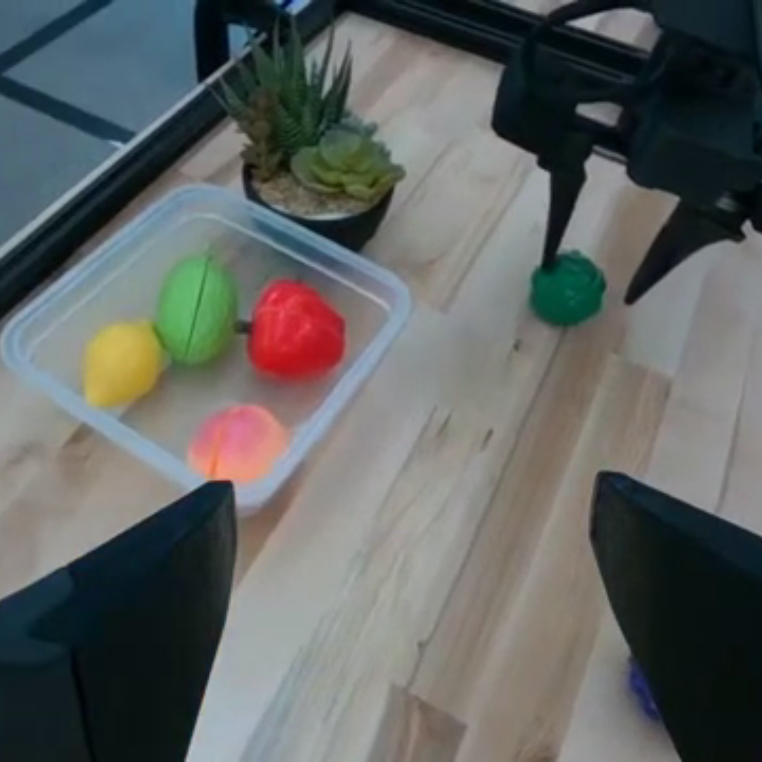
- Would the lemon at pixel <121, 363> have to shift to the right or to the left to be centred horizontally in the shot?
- Right
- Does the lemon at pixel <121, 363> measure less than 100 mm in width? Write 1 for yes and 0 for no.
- 1
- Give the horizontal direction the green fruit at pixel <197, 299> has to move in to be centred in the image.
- Right
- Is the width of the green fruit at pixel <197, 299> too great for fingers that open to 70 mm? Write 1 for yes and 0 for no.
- 0
